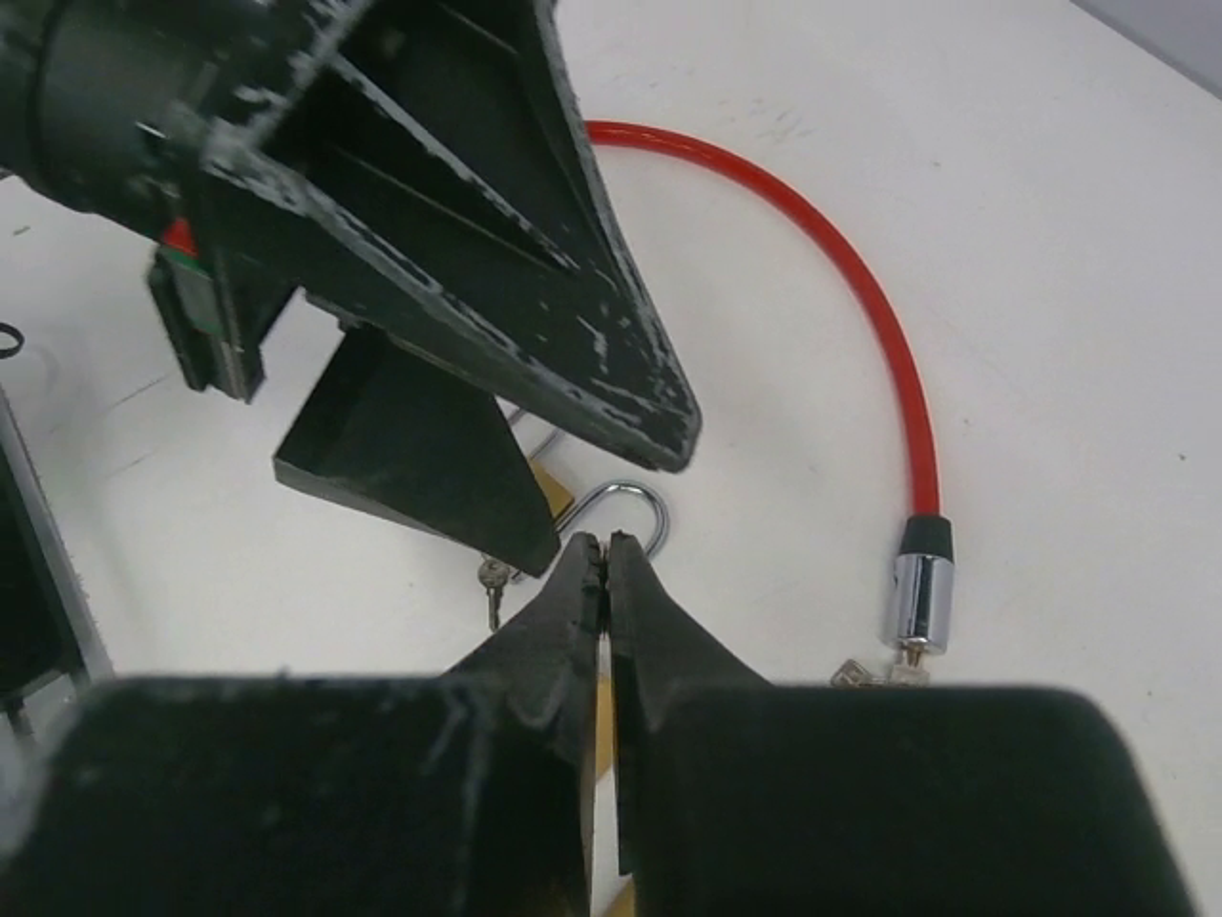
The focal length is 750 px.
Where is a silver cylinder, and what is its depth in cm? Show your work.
Location: (919, 625)
Edge pixels: (916, 650), (928, 555)
Size in pixels = √((928 - 916)² + (650 - 555)²) = 96 px
Real size ≈ 4.1 cm
Distance = focal length × real size / size in pixels = 750 × 4.1 / 96 = 32.0 cm
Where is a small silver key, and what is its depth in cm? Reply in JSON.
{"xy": [489, 583], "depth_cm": 35.0}
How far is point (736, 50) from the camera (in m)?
0.494
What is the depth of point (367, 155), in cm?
11.6
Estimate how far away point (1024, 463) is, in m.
0.366
